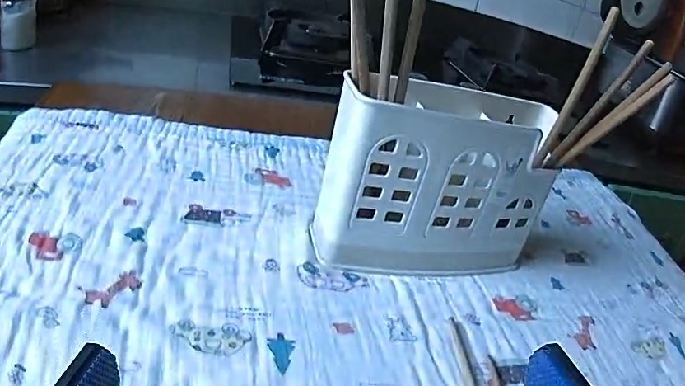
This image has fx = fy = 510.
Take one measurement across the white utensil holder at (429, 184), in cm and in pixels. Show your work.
Physical size ≈ 15.6 cm
Opposite edges: (420, 274), (451, 86)
Apparent size = √((451 - 420)² + (274 - 86)²) = 191 px
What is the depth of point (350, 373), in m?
0.31
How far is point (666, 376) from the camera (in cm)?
35.4
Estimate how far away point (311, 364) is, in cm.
31.1
